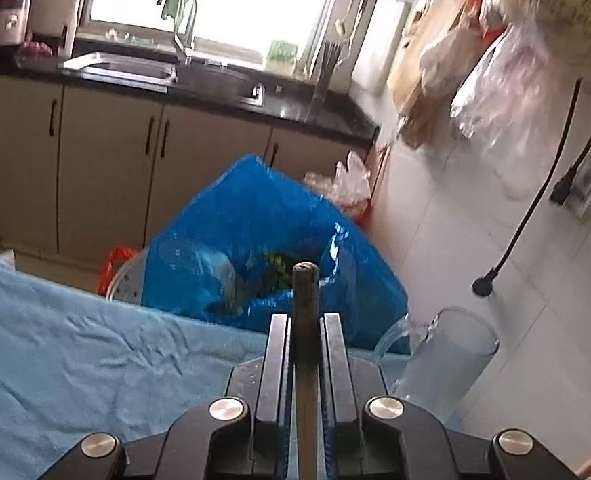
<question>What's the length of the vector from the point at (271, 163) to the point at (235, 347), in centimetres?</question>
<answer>97.8 centimetres</answer>
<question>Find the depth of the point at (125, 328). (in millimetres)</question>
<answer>476 millimetres</answer>
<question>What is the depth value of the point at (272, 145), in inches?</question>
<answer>54.0 inches</answer>
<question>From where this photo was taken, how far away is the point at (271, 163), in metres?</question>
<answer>1.403 metres</answer>
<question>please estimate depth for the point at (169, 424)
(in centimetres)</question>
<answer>38.4 centimetres</answer>
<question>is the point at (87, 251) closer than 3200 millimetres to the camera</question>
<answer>yes</answer>
